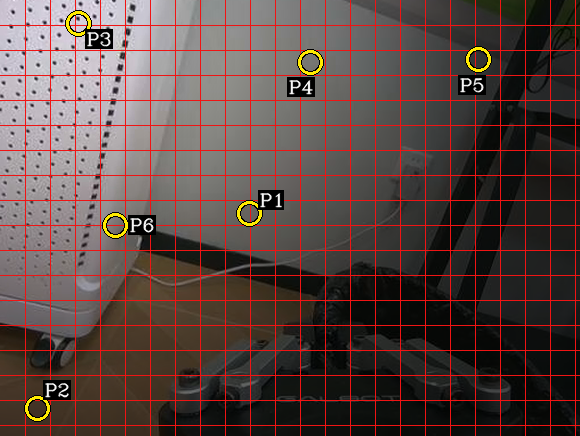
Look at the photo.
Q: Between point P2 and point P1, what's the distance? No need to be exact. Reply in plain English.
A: The Euclidean distance from point P2 to point P1 measures 25 in.
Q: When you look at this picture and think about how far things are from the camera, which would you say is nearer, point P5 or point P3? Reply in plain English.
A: Between point P3 and point P5, the nearer to the camera turns out to be point P3.
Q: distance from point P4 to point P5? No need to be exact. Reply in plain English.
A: From point P4 to point P5 it is 15 in.
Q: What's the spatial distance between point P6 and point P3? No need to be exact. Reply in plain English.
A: As the crow flies, point P6 to point P3 is 10 in.
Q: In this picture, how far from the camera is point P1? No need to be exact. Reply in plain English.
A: Measured from the camera, point P1 is 44 in away.
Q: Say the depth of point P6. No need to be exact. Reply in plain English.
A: The camera sees point P6 at a depth of 25 in.
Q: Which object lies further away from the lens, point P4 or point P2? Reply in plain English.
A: Depth comparison of point P4 and point P2: the farther is point P4.
